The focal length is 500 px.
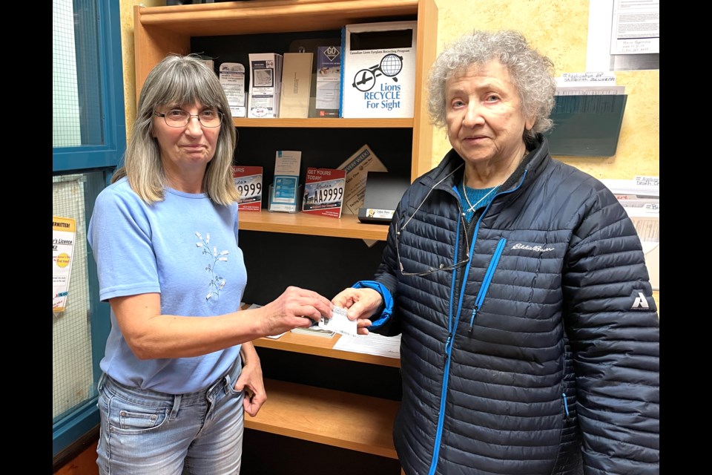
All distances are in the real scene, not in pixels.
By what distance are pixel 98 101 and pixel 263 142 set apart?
69 cm

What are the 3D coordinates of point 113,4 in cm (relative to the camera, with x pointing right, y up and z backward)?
(-96, 92, -197)

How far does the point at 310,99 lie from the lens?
209 cm

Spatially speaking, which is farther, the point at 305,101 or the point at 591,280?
the point at 305,101

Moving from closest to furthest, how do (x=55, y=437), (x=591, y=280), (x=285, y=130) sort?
(x=591, y=280)
(x=55, y=437)
(x=285, y=130)

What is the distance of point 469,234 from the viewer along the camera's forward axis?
51.9 inches

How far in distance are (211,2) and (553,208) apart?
156 cm

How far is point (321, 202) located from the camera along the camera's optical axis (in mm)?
2176

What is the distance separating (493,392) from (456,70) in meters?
0.85

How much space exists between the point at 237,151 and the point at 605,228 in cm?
168

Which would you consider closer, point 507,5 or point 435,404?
point 435,404

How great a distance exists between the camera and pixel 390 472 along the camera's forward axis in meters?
2.27

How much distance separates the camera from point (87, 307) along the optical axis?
1.96 metres

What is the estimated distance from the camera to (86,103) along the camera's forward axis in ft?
6.22

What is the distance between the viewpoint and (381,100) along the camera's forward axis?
189cm

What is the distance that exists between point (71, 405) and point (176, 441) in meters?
0.85

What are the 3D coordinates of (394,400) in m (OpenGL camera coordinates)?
(0.18, -0.74, -2.27)

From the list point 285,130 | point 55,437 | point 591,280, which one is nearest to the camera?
point 591,280

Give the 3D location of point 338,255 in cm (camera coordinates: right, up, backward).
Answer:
(-8, -8, -227)

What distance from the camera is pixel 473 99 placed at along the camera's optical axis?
1325 millimetres

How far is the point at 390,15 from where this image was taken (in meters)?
1.86

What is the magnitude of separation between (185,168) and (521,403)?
1.07 m
